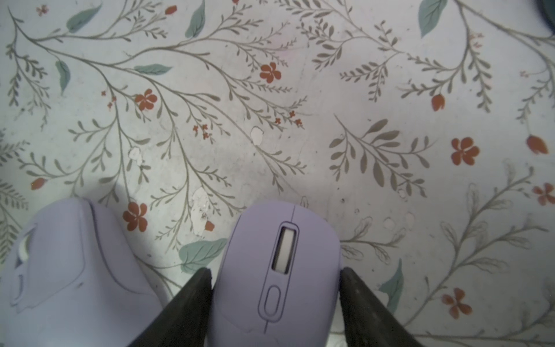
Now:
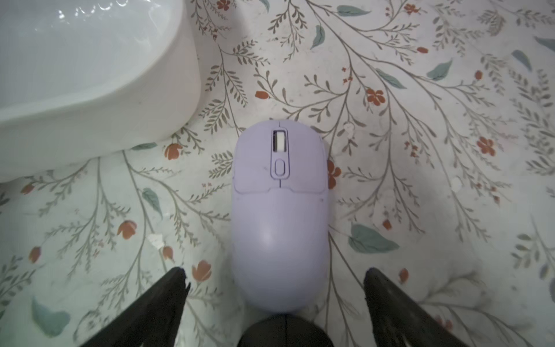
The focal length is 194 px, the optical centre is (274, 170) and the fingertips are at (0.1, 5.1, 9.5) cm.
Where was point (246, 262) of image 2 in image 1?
out of view
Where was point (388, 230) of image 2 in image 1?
[213, 230]
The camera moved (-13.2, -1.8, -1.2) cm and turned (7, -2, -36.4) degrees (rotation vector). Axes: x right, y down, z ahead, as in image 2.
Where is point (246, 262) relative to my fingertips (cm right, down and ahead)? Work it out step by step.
Match in image 1: out of view, so can't triangulate
Depth: about 10.2 cm
Right of the camera: about -1.5 cm
Down from the camera: about 4.5 cm
From the fingertips = (right, down, depth) - fingertips = (-1.5, 4.5, 10.2) - (0.1, 5.1, 9.5) = (-1.6, -0.6, 0.7) cm
If I closed now, would that point be between the fingertips? maybe
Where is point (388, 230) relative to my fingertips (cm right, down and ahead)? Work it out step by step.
Match in image 1: (213, 230)
Lens distortion: small
With the camera's turn undone = (213, 230) rotated by (-7, 2, 36.4) degrees = (187, 207)
Disparity in x = 187 - 388 = -201 px
Pixels from centre = 187 - 274 = -87 px
Depth = (focal length * move right - pixels from centre * move ahead) / disparity = (194 * (-13.2) - (-87) * (-1.2)) / (-201) = (-2560.8 - 104.4) / (-201) = -2665.2 / (-201) = 13.3 cm
Right of the camera: about 7.9 cm
Down from the camera: about 3.8 cm
From the fingertips = (right, down, depth) - fingertips = (7.9, 3.8, 13.3) - (0.1, 5.1, 9.5) = (7.8, -1.3, 3.8) cm
If I closed now, would that point be between the fingertips? no
